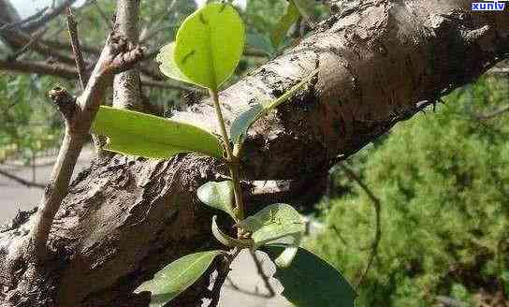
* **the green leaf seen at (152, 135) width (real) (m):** 0.023
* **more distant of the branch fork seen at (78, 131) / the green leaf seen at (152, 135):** green leaf
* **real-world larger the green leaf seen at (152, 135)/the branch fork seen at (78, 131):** branch fork
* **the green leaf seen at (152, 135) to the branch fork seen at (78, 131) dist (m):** 0.111
